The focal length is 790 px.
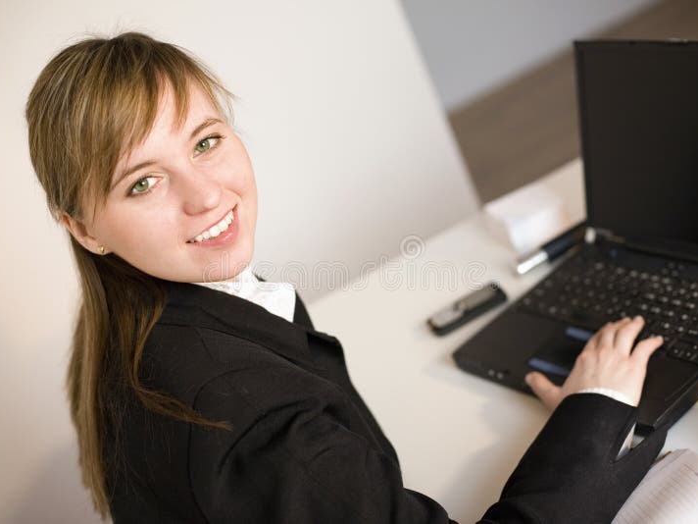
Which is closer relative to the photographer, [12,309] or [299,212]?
[12,309]

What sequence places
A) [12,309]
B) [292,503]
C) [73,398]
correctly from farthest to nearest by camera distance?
[12,309] → [73,398] → [292,503]

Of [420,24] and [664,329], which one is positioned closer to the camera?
[664,329]

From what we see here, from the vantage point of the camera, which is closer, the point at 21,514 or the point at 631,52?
the point at 631,52

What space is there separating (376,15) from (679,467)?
176 centimetres

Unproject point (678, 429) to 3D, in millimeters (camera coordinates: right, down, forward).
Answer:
(396, 201, 942)

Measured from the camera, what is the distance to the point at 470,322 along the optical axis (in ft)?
4.30

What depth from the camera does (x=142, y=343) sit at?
0.92 m

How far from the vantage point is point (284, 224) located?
228 centimetres

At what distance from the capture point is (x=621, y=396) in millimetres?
945

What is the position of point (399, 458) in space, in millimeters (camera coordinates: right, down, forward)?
(70, 271, 1085)

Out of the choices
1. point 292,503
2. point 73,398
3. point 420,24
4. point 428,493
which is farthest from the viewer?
point 420,24

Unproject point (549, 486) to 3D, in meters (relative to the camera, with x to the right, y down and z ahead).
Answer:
(0.22, 0.25, 0.88)

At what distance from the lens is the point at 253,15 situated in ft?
6.90

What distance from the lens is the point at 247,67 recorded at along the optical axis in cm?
212

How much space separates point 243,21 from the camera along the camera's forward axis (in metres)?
2.09

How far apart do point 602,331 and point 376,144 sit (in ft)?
4.76

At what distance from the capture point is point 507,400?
1.10 m

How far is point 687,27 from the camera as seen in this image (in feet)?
14.6

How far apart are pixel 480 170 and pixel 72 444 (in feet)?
8.06

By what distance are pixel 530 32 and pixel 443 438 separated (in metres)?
4.13

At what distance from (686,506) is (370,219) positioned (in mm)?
1700

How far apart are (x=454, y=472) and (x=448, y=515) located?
8cm
